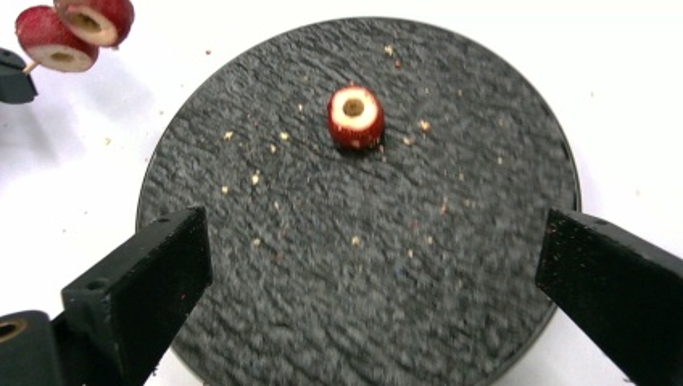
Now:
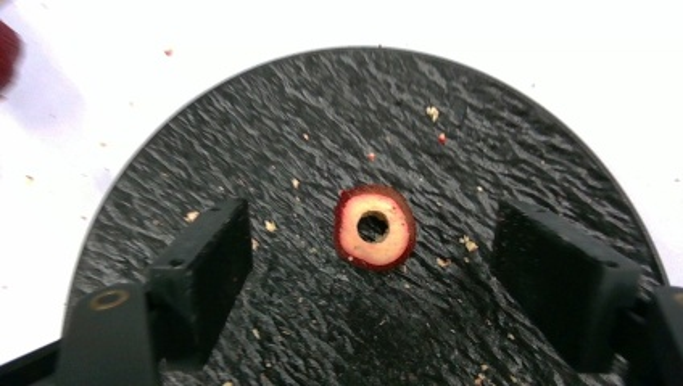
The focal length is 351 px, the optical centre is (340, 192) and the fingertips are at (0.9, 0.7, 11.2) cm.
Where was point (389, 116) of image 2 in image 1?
[359, 57]
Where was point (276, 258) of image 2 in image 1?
[287, 154]
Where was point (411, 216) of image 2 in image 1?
[380, 105]
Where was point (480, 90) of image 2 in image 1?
[419, 32]
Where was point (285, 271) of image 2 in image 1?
[295, 162]
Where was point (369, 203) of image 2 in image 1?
[350, 94]
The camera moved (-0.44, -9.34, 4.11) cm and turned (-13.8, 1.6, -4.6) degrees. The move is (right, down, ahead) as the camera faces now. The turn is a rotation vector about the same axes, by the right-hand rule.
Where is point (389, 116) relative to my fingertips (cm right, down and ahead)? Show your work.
Same point in image 1: (359, 57)
Lens distortion: small
Corrected for the turn = (359, 57) rotated by (13.8, -1.6, 4.6) degrees = (367, -50)
Shift in y = -50 - 116 = -166 px
Pixels from centre = -50 - 192 = -242 px
Depth = (focal length · move down - pixels from centre · move ahead) / shift = (351 · (-9.34) - (-242) · 4.11) / (-166) = (-3278.34 - (-994.62)) / (-166) = -2283.72 / (-166) = 13.8 cm
Right of the camera = (x - centre x) · depth / focal length = (389 - 340) · 13.8 / 351 = 1.9 cm
Down from the camera = (y - centre y) · depth / focal length = (116 - 192) · 13.8 / 351 = -3.0 cm
Offset = (right, down, depth) - fingertips = (1.9, -3.0, 13.8) - (0.9, 0.7, 11.2) = (1.0, -3.7, 2.6) cm
Is that point where the fingertips would close? no
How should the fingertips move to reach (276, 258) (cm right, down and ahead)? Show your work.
Same point in image 1: (287, 154)
Lens distortion: small
Corrected for the turn = (287, 154) rotated by (13.8, -1.6, 4.6) degrees = (280, 59)
Shift in y = 59 - 258 = -199 px
Pixels from centre = 59 - 192 = -133 px
Depth = (focal length · move down - pixels from centre · move ahead) / shift = (351 · (-9.34) - (-133) · 4.11) / (-199) = (-3278.34 - (-546.63)) / (-199) = -2731.71 / (-199) = 13.7 cm
Right of the camera = (x - centre x) · depth / focal length = (276 - 340) · 13.7 / 351 = -2.5 cm
Down from the camera = (y - centre y) · depth / focal length = (258 - 192) · 13.7 / 351 = 2.6 cm
Offset = (right, down, depth) - fingertips = (-2.5, 2.6, 13.7) - (0.9, 0.7, 11.2) = (-3.4, 1.9, 2.5) cm
Is that point where the fingertips would close? no
